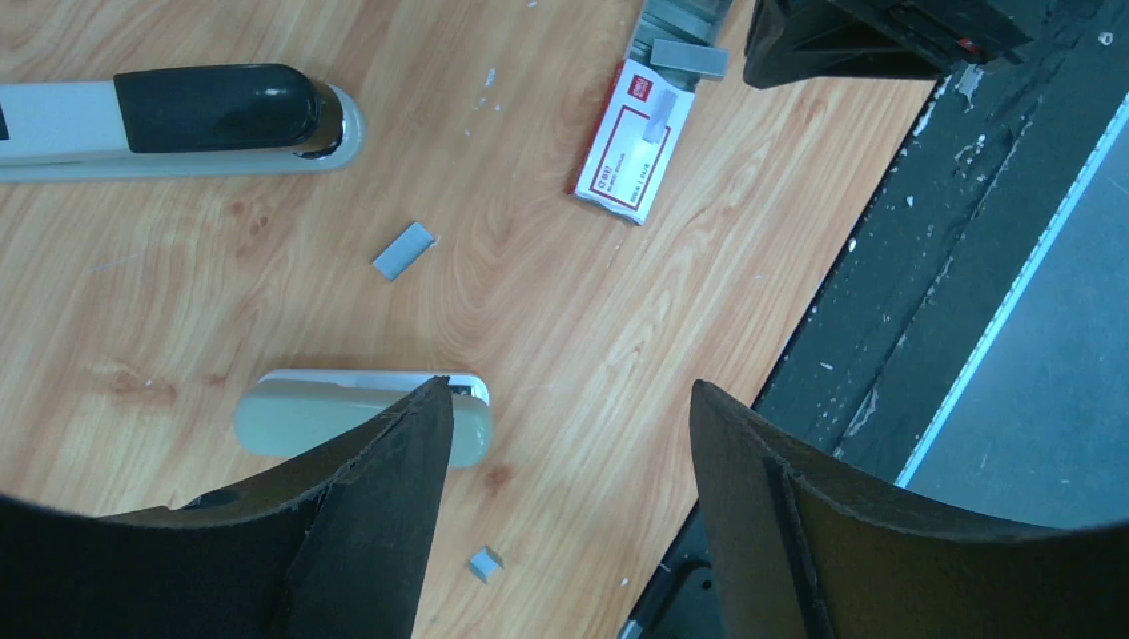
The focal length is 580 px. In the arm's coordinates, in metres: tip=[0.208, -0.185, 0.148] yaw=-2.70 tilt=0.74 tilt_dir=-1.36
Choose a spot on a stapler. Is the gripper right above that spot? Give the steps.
Stapler: pixel (233, 119)
Going straight down, the gripper lands at: (509, 310)
Offset right in the image ≈ -0.099 m
Offset up in the image ≈ 0.077 m
Image right, in the arm's axes = (cos(yaw), sin(yaw)) = (cos(-2.70), sin(-2.70)) = (-0.904, -0.427)
Image up, in the arm's axes = (-sin(yaw), cos(yaw)) = (0.427, -0.904)
Move = offset right × image right + offset up × image up = -0.099 × (-0.904, -0.427) + 0.077 × (0.427, -0.904) = (0.122, -0.027) m
Goal = tip + move = (0.208, -0.185) + (0.122, -0.027) = (0.330, -0.212) m
Length of the move = √(0.122² + (-0.027)²) = 0.125 m
Lined up (within 0.02 m)? 0.125 ≥ 0.02, so no
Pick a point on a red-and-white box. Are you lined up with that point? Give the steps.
Red-and-white box: pixel (637, 133)
Going straight down, the gripper lands at: (509, 310)
Offset right in the image ≈ 0.058 m
Offset up in the image ≈ 0.086 m
Image right, in the arm's axes = (cos(yaw), sin(yaw)) = (cos(-2.70), sin(-2.70)) = (-0.904, -0.427)
Image up, in the arm's axes = (-sin(yaw), cos(yaw)) = (0.427, -0.904)
Move = offset right × image right + offset up × image up = 0.058 × (-0.904, -0.427) + 0.086 × (0.427, -0.904) = (-0.016, -0.103) m
Goal = tip + move = (0.208, -0.185) + (-0.016, -0.103) = (0.192, -0.288) m
Length of the move = √((-0.016)² + (-0.103)²) = 0.104 m
Lined up (within 0.02 m)? 0.104 ≥ 0.02, so no
